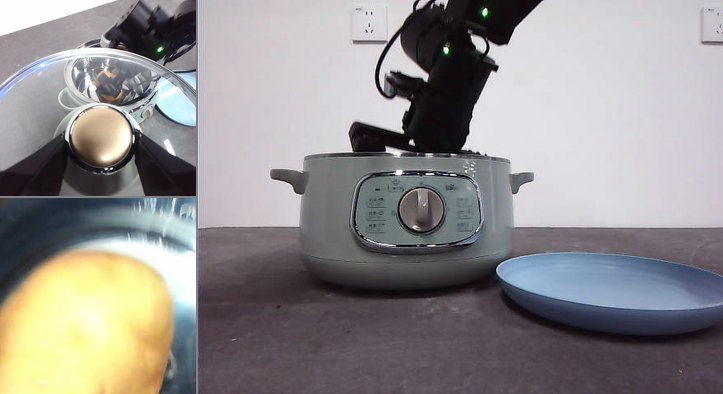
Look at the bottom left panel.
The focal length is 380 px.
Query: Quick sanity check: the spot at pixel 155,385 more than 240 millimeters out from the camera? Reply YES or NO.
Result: NO
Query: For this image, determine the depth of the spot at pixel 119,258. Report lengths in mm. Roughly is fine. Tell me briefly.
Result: It's about 115 millimeters away.
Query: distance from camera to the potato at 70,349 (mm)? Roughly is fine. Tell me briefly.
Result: I'd estimate 103 millimeters.
